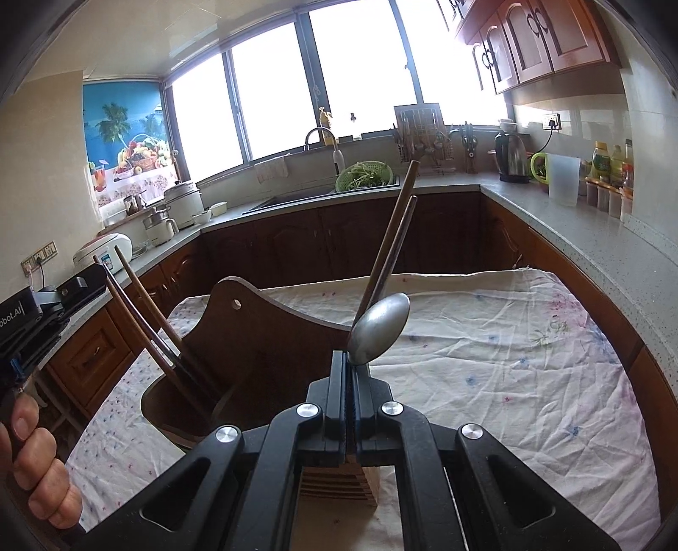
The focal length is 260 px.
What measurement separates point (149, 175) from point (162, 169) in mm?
164

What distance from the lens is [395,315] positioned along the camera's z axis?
0.106m

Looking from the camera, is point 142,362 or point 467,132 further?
point 467,132

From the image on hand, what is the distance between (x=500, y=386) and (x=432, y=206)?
92.1 centimetres

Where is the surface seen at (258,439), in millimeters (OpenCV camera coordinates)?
(-27, 46, 68)

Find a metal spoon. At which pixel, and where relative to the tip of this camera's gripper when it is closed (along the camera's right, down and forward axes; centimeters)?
(382, 326), offset (1.4, -2.2, -2.5)

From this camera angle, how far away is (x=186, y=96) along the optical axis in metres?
1.474

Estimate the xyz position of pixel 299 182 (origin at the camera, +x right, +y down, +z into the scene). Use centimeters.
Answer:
(-29.4, -70.5, 157.8)

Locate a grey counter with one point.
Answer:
[614, 237]

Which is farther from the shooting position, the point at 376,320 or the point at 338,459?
the point at 376,320

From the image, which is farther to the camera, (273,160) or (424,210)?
(273,160)

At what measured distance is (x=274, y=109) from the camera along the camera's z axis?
60.02 inches

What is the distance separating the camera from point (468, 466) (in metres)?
0.053

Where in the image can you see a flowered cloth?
(509, 360)

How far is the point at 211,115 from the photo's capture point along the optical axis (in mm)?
1573

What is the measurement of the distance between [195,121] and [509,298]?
2.453m

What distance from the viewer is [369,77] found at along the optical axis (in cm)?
130.2

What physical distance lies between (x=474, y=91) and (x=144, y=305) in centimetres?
218.6

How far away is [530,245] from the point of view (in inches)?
21.77

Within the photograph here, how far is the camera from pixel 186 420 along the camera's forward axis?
14.6 centimetres
